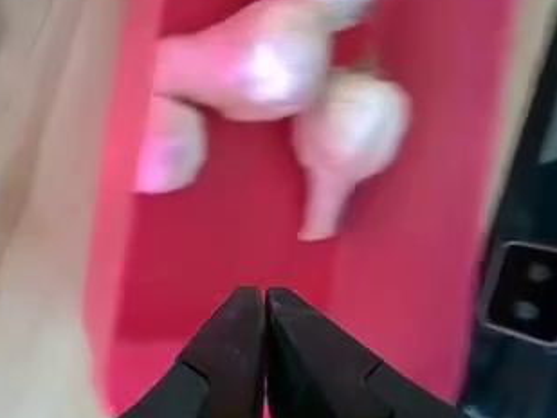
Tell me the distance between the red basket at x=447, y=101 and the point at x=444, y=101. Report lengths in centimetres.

0.2 cm

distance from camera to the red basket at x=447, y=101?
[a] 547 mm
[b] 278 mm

[b] 278 mm

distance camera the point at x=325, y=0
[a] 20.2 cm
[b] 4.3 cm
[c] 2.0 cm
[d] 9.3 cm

[a] 20.2 cm

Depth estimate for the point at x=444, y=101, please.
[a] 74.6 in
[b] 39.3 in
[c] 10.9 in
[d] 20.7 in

[c] 10.9 in

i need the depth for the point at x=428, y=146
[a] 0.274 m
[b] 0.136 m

[a] 0.274 m

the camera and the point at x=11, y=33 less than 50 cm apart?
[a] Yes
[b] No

[a] Yes

